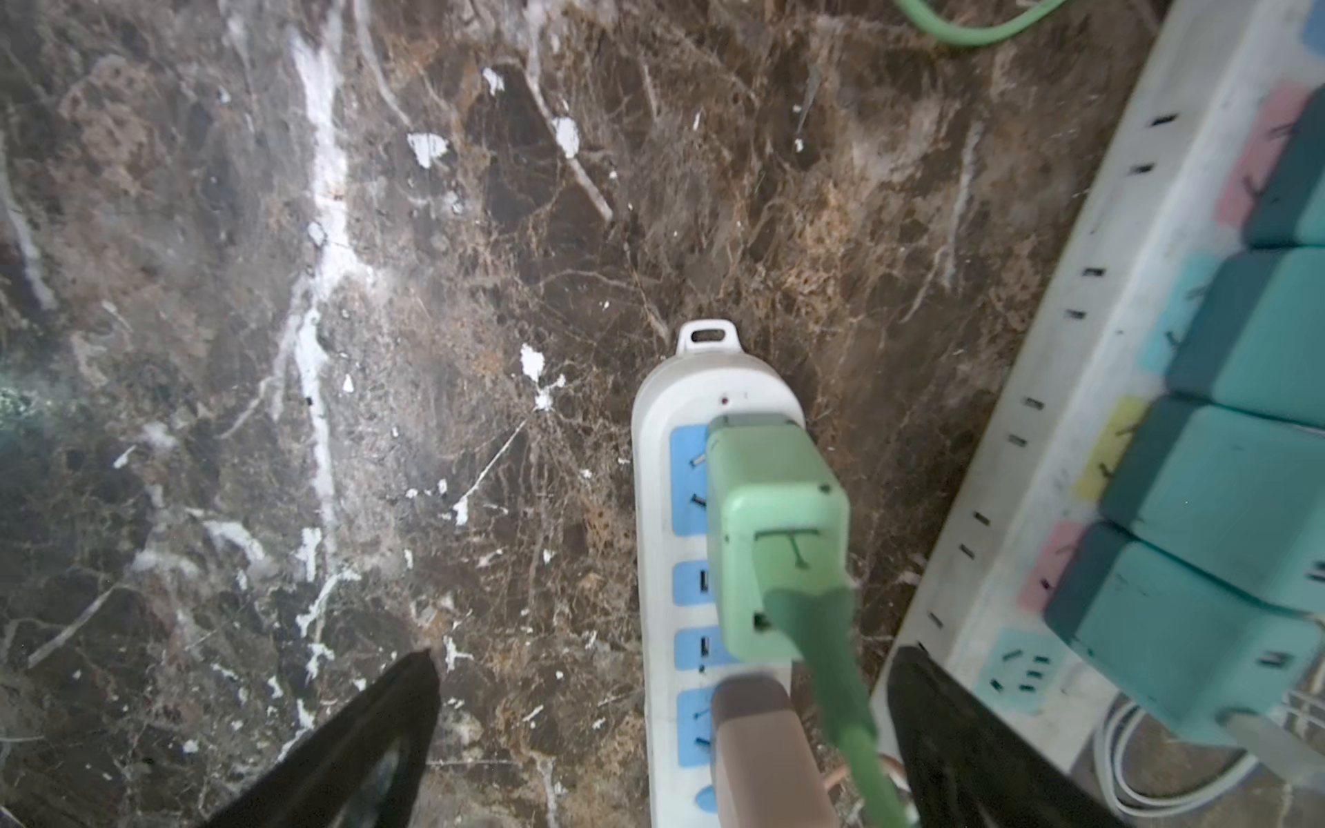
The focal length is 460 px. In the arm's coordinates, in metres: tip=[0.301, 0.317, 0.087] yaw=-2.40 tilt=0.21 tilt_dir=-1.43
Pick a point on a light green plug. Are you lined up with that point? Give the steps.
Light green plug: at (778, 521)
Where the gripper would land: (636, 534)
Error right in the image ≈ 0.024 m
Error up in the image ≈ 0.029 m
Image right, in the arm's axes = (cos(yaw), sin(yaw)) = (cos(-2.40), sin(-2.40)) = (-0.737, -0.675)
Image up, in the arm's axes = (-sin(yaw), cos(yaw)) = (0.675, -0.737)
Move = error right × image right + error up × image up = 0.024 × (-0.737, -0.675) + 0.029 × (0.675, -0.737) = (0.002, -0.038) m
Target = tip + move = (0.301, 0.317) + (0.002, -0.038) = (0.303, 0.279) m
Distance to move = √(0.002² + (-0.038)²) = 0.038 m
Lined up (within 0.02 m)? 0.038 ≥ 0.02, so no
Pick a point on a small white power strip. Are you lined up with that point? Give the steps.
Small white power strip: at (663, 401)
Where the gripper would land: (636, 534)
Error right in the image ≈ 0.008 m
Error up in the image ≈ 0.040 m
Image right, in the arm's axes = (cos(yaw), sin(yaw)) = (cos(-2.40), sin(-2.40)) = (-0.737, -0.675)
Image up, in the arm's axes = (-sin(yaw), cos(yaw)) = (0.675, -0.737)
Move = error right × image right + error up × image up = 0.008 × (-0.737, -0.675) + 0.040 × (0.675, -0.737) = (0.021, -0.035) m
Target = tip + move = (0.301, 0.317) + (0.021, -0.035) = (0.322, 0.282) m
Distance to move = √(0.021² + (-0.035)²) = 0.041 m
Lined up (within 0.02 m)? 0.041 ≥ 0.02, so no
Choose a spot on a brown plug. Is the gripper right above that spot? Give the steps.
Brown plug: at (760, 746)
Where the gripper would land: (636, 534)
Error right in the image ≈ 0.034 m
Error up in the image ≈ -0.055 m
Image right, in the arm's axes = (cos(yaw), sin(yaw)) = (cos(-2.40), sin(-2.40)) = (-0.737, -0.675)
Image up, in the arm's axes = (-sin(yaw), cos(yaw)) = (0.675, -0.737)
Move = error right × image right + error up × image up = 0.034 × (-0.737, -0.675) + (-0.055) × (0.675, -0.737) = (-0.062, 0.018) m
Target = tip + move = (0.301, 0.317) + (-0.062, 0.018) = (0.239, 0.335) m
Distance to move = √((-0.062)² + 0.018²) = 0.065 m
Lined up (within 0.02 m)? 0.065 ≥ 0.02, so no
